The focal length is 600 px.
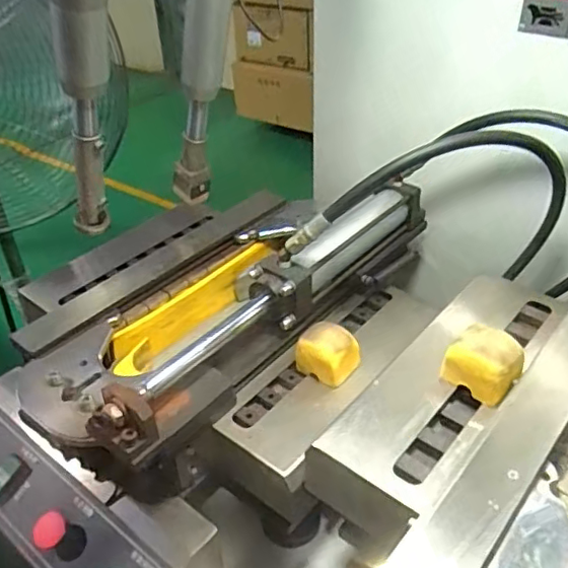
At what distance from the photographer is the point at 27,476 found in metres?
0.748

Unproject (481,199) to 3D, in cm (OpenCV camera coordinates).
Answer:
(30.0, -12.9, 91.1)

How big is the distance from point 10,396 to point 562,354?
2.320 feet

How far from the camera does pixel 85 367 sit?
727 mm

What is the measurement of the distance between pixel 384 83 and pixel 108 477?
2.460ft

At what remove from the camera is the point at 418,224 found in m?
0.918

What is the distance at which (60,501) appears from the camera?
0.716m

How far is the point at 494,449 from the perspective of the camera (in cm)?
52.2

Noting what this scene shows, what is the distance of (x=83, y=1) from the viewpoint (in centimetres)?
60.6

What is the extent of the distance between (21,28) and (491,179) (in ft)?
2.610

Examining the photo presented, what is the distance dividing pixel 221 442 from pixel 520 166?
558 mm

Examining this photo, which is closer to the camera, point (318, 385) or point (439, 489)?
point (439, 489)

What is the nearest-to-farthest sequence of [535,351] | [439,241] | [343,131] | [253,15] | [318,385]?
[535,351] → [318,385] → [439,241] → [343,131] → [253,15]

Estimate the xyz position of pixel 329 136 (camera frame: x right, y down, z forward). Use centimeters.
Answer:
(8.2, -26.9, 109.2)

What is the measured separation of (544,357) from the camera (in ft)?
1.974

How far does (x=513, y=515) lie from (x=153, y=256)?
622 millimetres

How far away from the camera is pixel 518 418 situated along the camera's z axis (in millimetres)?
544

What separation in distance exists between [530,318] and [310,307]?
0.874 feet

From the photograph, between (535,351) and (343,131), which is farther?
(343,131)

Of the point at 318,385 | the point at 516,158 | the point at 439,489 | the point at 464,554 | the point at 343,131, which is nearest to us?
the point at 464,554

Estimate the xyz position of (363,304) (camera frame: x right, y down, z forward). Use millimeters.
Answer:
(114, 30, 855)

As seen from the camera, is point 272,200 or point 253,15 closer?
point 272,200

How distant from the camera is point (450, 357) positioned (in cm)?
60.2
